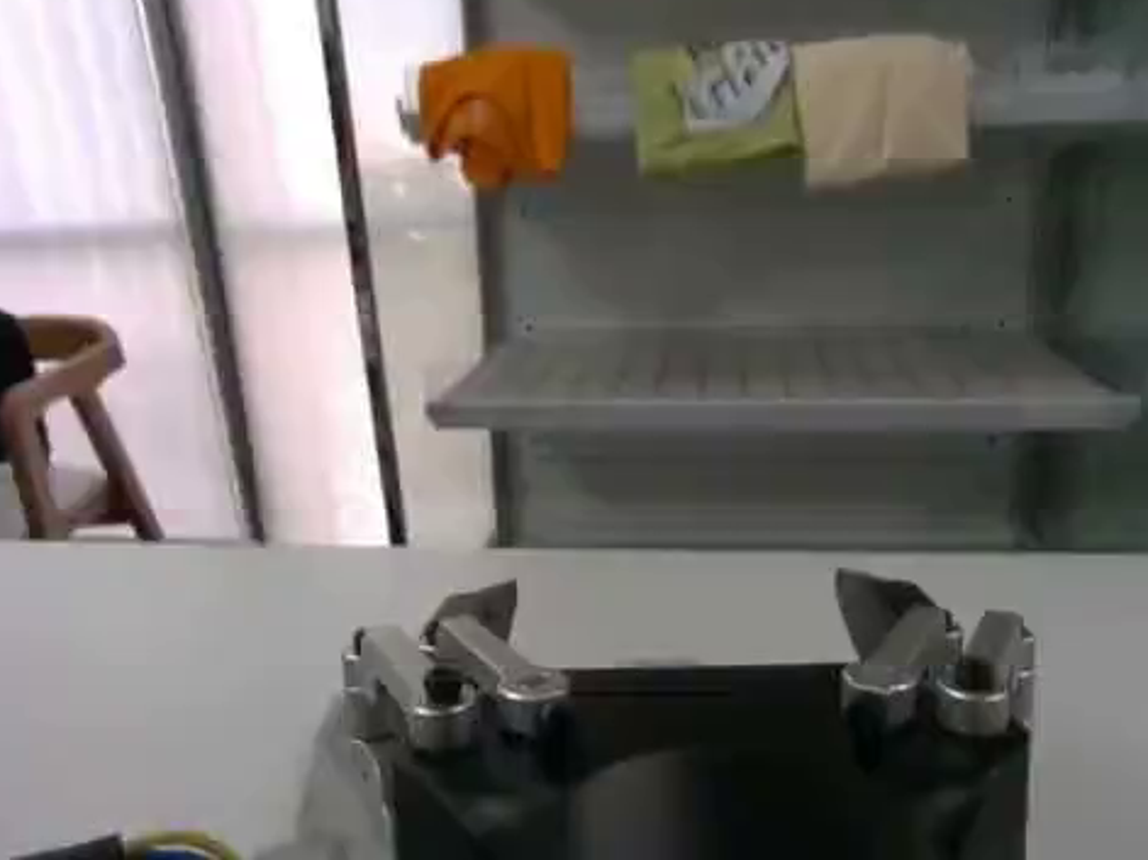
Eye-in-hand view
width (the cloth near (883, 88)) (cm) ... 18.6
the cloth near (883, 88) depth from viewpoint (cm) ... 90.2
